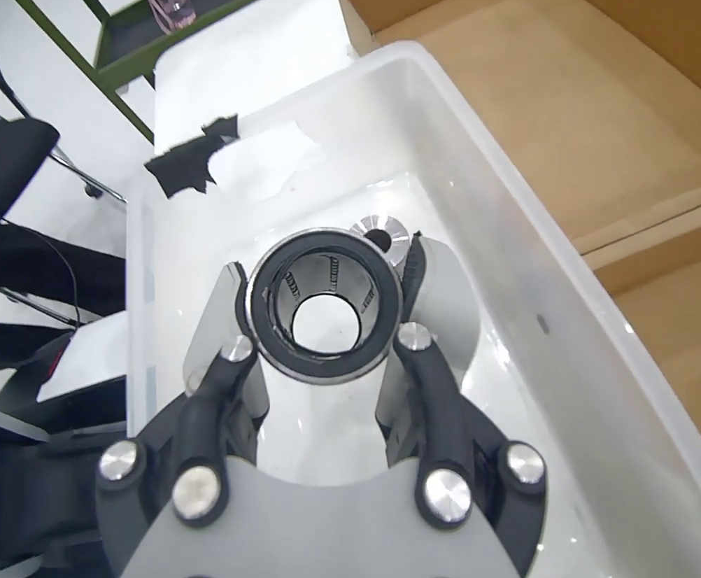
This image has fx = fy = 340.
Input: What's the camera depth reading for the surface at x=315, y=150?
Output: 218 mm
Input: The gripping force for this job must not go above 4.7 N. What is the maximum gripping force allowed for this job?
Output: The maximum gripping force allowed is 4.7 N.
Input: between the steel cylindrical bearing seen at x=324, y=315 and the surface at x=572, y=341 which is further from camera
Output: the steel cylindrical bearing seen at x=324, y=315
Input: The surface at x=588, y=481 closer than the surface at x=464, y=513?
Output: no
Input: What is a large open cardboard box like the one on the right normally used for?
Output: Packing, storing or shipping goods
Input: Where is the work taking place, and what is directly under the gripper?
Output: Indoors, over a white plastic bin
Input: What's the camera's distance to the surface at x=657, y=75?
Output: 224 mm
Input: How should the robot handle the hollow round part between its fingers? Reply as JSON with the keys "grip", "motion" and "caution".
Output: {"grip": "close both fingers evenly on opposite sides of the outer wall", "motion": "lift straight up and slowly", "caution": "avoid knocking the smaller metal part beside it"}
